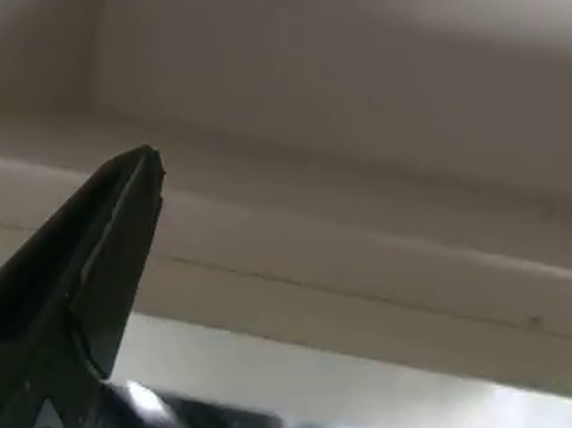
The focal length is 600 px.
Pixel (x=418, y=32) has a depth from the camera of 29.7 cm.
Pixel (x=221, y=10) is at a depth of 30.7 cm.
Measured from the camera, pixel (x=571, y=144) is 30.1 cm away.
